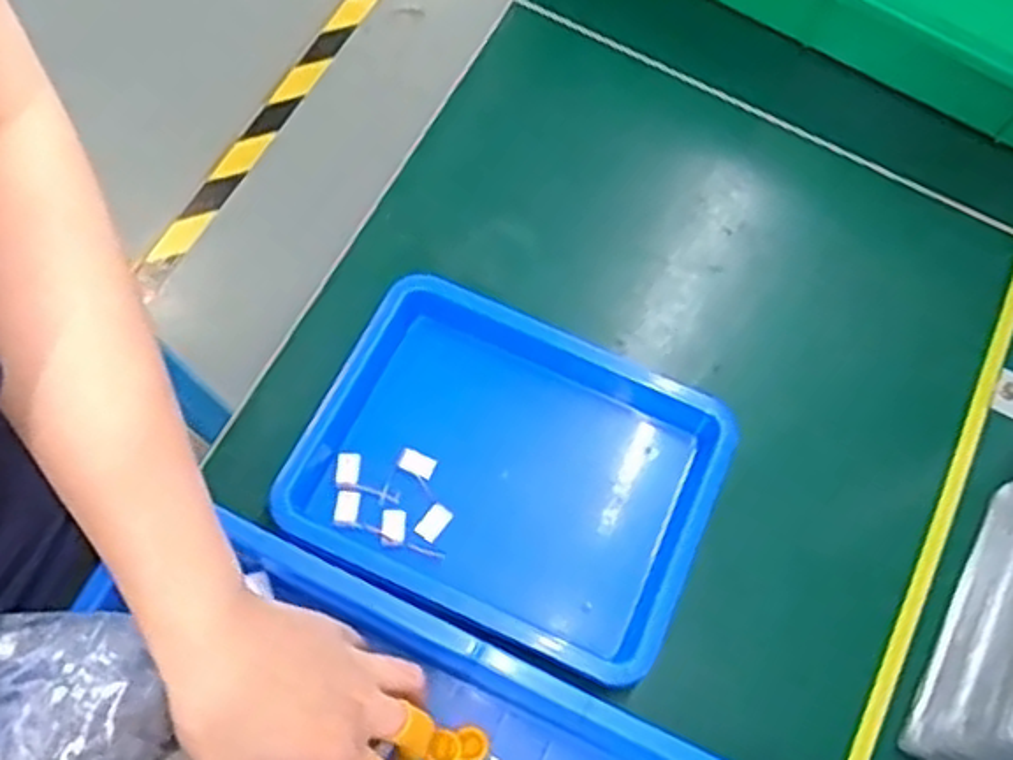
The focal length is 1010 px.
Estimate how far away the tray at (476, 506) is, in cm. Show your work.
Edges: (327, 390), (694, 559)
Real span ~ 22.4 cm
Span in pixels = sqrt((694 - 327)**2 + (559 - 390)**2) = 404 px
Distance = focal length * real span / span in pixels = 1010 * 22.4 / 404 = 56.0 cm
